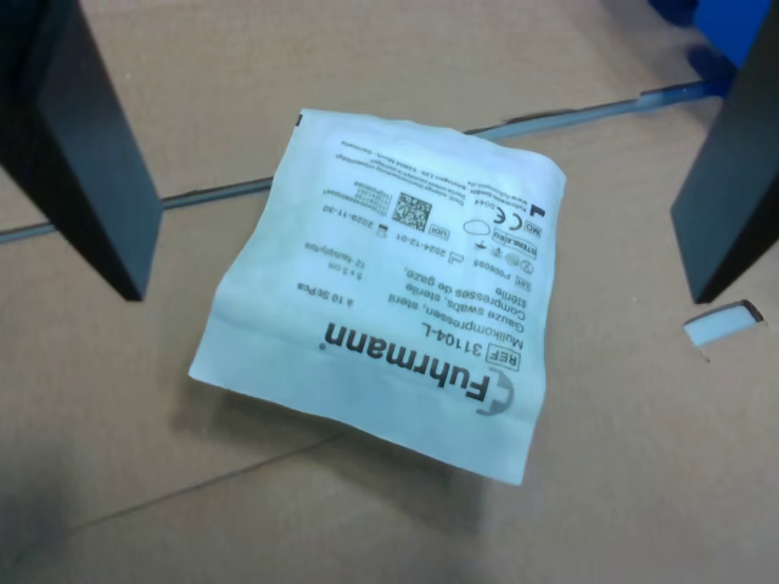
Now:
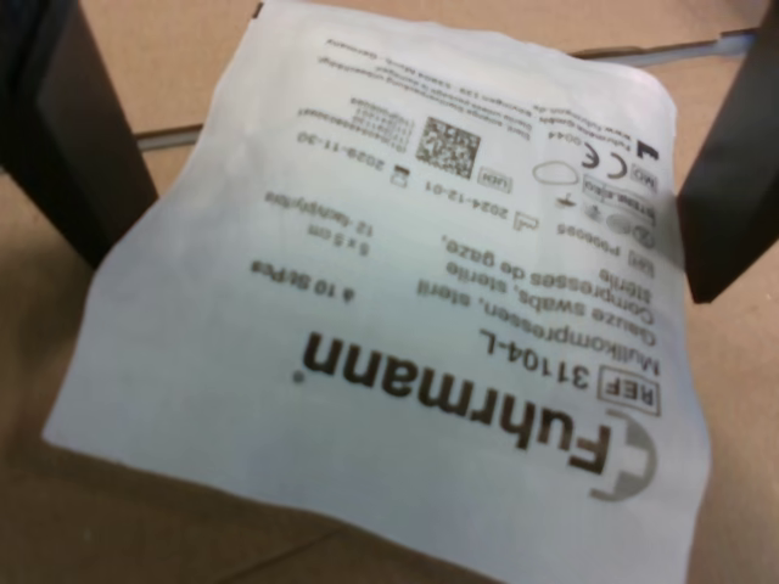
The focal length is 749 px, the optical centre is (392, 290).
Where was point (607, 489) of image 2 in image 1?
[486, 409]
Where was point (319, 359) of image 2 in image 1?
[333, 337]
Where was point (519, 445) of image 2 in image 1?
[439, 385]
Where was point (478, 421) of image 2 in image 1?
[418, 372]
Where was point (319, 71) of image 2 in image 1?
[336, 164]
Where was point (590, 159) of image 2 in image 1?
[499, 218]
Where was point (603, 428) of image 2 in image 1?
[485, 377]
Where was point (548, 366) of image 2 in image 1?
[459, 343]
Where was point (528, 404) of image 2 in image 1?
[446, 363]
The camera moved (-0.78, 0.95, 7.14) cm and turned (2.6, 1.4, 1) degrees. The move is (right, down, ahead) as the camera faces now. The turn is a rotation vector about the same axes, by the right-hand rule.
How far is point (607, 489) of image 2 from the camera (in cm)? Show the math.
Match in image 1: (486, 409)
Lens distortion: small
Without the rotation = (486, 409) rotated by (-2.6, -1.4, -1) degrees = (471, 442)
Shift in x = 471 - 607 = -136 px
Pixels from centre = 471 - 392 = 79 px
Depth = (focal length × move right - pixels from centre × move ahead) / shift = (749 × (-0.78) - 79 × 7.14) / (-136) = (-584.22 - 564.06) / (-136) = -1148.28 / (-136) = 8.4 cm
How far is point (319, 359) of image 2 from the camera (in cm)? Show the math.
Match in image 1: (333, 337)
Lens distortion: small
Without the rotation = (333, 337) rotated by (-2.6, -1.4, -1) degrees = (315, 373)
Shift in y = 373 - 359 = 14 px
Pixels from centre = 373 - 290 = 83 px
Depth = (focal length × move down - pixels from centre × move ahead) / shift = (749 × 0.95 - 83 × 7.14) / 14 = (711.55 - 592.62) / 14 = 118.93 / 14 = 8.5 cm
